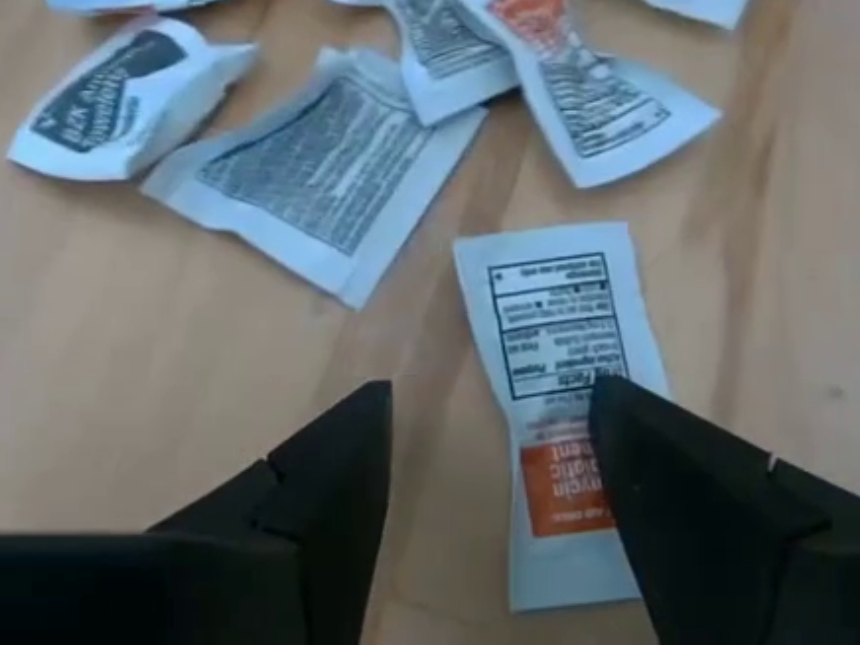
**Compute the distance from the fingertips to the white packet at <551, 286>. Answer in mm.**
Roughly 25 mm.

